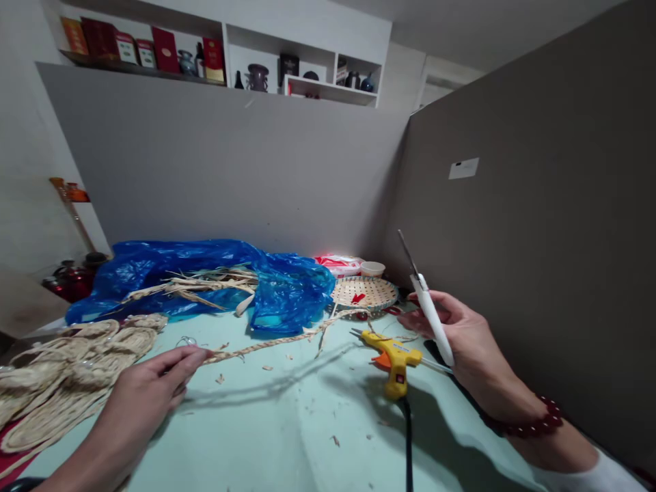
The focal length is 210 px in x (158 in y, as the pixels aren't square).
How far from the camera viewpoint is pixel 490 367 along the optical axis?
0.20m

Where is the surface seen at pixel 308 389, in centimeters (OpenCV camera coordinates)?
(-2.7, 26.4, 29.1)

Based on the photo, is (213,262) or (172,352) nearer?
(172,352)

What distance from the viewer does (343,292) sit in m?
0.56

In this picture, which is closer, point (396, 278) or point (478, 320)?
point (478, 320)

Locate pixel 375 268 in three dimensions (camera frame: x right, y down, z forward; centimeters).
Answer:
(13.1, 8.2, 59.3)

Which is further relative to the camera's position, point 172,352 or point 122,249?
point 122,249

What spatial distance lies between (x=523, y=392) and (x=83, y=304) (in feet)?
2.22

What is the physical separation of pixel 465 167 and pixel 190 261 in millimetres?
683

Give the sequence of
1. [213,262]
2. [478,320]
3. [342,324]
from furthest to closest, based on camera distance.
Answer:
[213,262] > [342,324] > [478,320]

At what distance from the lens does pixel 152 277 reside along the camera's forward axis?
48.0 cm

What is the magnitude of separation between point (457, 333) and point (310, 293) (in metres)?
0.30

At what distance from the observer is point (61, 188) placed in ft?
4.30

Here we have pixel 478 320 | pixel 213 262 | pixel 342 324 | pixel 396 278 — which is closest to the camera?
pixel 478 320

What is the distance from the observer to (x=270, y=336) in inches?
14.88

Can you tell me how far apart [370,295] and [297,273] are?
205mm

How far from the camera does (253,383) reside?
29.4 centimetres

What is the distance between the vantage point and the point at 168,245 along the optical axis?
0.51 meters

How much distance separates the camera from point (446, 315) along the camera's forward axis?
0.27 meters

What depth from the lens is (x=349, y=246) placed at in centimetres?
68.5

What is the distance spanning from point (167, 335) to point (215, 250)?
0.24 metres

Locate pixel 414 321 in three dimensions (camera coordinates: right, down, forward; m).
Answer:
(0.100, 0.116, 0.249)

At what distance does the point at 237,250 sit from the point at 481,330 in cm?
49.3
